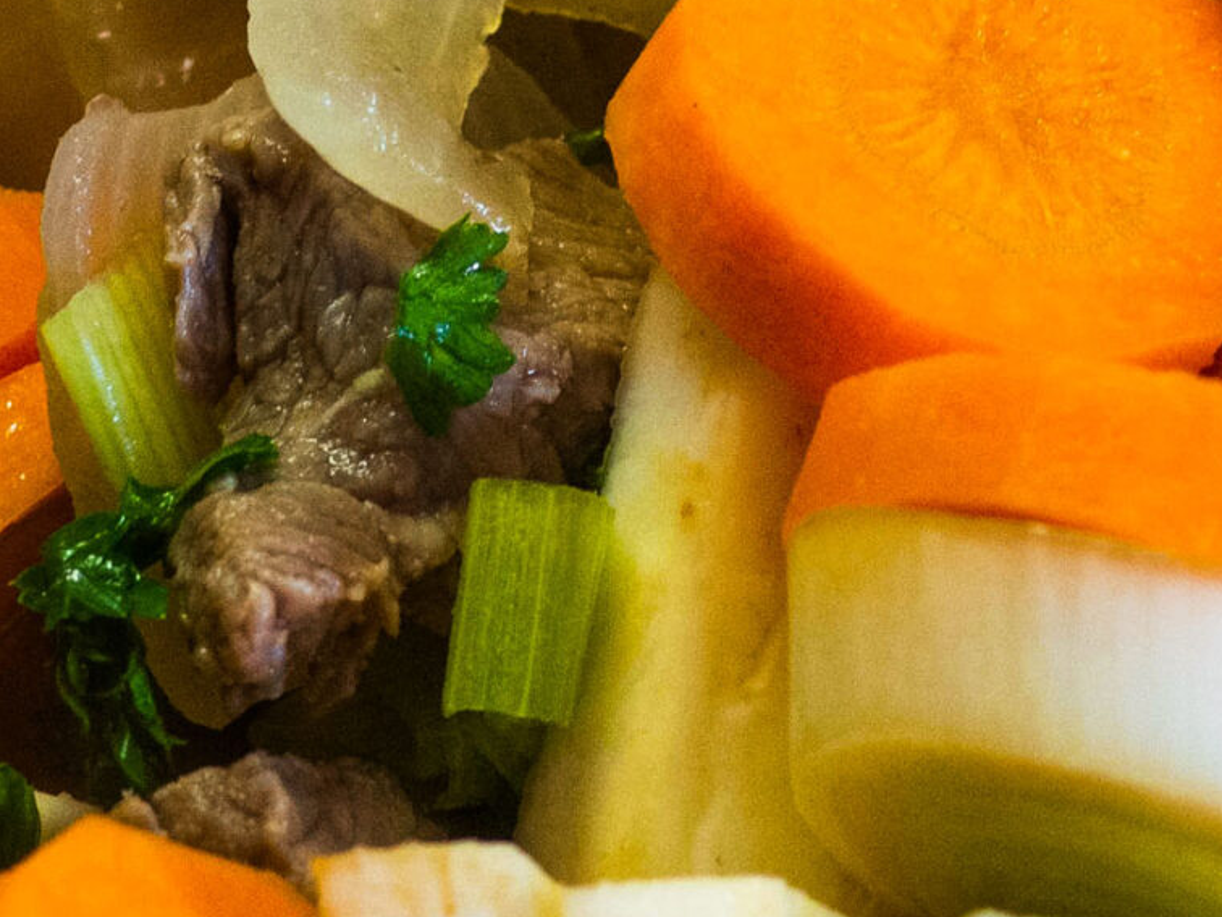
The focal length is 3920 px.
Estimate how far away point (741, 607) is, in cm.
16.0
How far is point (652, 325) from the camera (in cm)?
16.7
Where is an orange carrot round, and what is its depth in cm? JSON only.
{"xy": [1169, 476], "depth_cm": 14.6}
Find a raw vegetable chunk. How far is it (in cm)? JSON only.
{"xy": [960, 122], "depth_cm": 16.6}
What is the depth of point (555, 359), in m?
0.167
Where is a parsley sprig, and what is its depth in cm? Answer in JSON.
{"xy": [120, 602], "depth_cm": 16.3}
